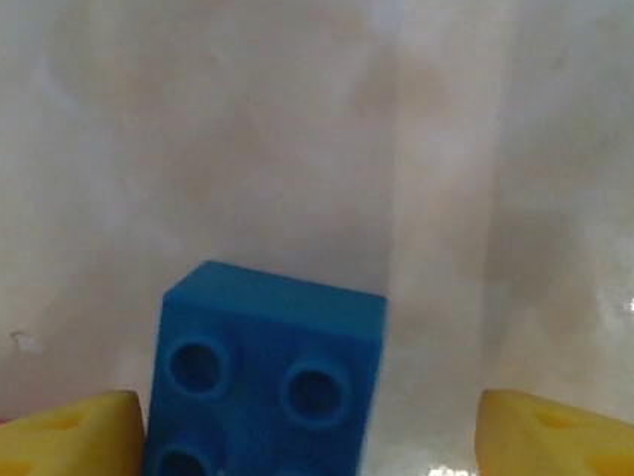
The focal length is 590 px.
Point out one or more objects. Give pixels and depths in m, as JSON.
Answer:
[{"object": "blue lego", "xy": [262, 416], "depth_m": 0.083}]

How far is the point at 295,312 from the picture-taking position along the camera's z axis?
8.5 centimetres

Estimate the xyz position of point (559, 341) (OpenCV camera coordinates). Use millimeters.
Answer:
(38, 16, 95)

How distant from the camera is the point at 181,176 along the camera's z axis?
99 mm

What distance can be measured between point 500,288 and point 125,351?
66 millimetres

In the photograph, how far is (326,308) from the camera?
87 mm

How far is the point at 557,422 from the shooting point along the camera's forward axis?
82mm

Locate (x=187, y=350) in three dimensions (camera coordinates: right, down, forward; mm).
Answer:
(-18, 16, 84)

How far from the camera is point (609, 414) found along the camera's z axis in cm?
9.6

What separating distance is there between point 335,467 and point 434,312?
29mm

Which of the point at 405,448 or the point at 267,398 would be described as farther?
the point at 405,448

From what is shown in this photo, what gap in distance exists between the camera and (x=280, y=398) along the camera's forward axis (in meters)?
0.080

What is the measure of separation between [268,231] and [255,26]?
1.30 inches

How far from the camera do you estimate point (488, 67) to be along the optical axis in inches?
3.45

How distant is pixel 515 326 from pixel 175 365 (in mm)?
53

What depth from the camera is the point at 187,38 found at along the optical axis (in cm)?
9.3
